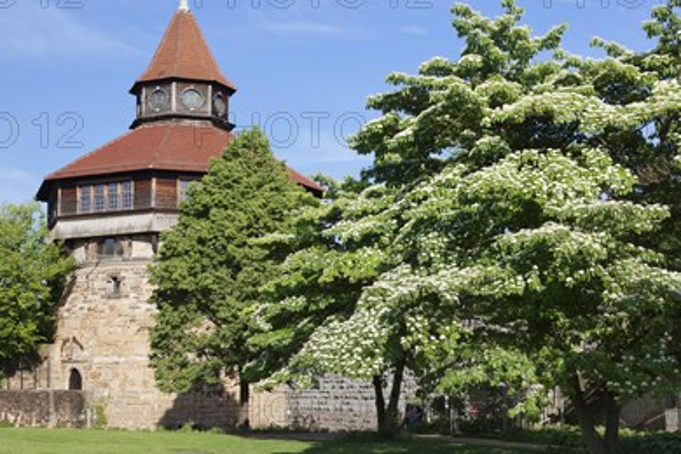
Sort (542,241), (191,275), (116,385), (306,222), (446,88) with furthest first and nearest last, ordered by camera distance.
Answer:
(116,385) > (191,275) > (306,222) > (446,88) > (542,241)

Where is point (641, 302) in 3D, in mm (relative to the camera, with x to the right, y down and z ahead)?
(4927, 1242, 17811)

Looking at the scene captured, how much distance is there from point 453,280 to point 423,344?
1.39 metres

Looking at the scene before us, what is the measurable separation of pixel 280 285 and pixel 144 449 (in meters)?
5.00

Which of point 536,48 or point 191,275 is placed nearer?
point 536,48

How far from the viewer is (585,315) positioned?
19.3m

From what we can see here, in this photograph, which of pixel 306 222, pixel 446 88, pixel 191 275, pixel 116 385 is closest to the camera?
pixel 446 88

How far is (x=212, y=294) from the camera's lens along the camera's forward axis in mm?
39385

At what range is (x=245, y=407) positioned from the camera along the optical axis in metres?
42.5

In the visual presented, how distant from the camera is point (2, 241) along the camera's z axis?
51.0 m

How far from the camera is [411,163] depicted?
22.8 m

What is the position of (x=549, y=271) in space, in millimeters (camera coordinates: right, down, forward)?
(3390, 723, 17697)

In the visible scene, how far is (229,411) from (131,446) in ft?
61.6

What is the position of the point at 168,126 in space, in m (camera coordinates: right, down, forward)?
(-8.53, -4.98, 54.13)

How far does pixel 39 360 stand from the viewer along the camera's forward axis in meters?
51.9

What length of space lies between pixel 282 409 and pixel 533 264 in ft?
101

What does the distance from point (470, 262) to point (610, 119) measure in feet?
11.5

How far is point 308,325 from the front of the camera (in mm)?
24379

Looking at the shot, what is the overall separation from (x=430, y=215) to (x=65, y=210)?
3418 centimetres

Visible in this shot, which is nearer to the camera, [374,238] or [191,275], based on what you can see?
[374,238]

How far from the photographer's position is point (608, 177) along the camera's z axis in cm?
1820

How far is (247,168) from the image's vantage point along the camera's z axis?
4116cm

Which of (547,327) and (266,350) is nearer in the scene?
(547,327)
